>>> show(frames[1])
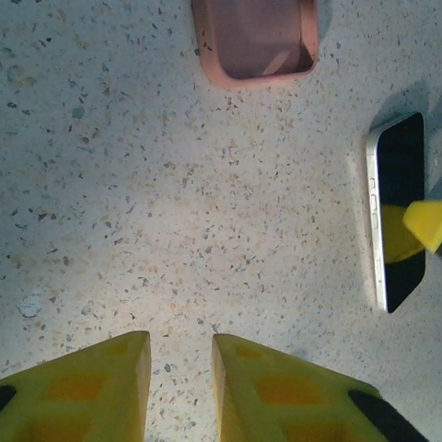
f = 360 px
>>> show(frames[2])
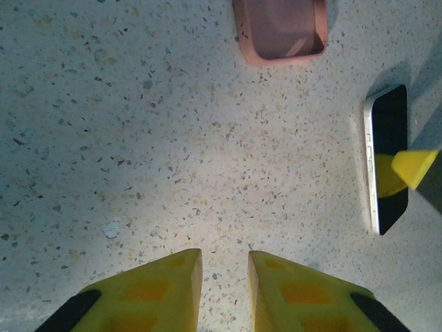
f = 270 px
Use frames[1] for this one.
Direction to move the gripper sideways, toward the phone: right.
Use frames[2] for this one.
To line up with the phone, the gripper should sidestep right.
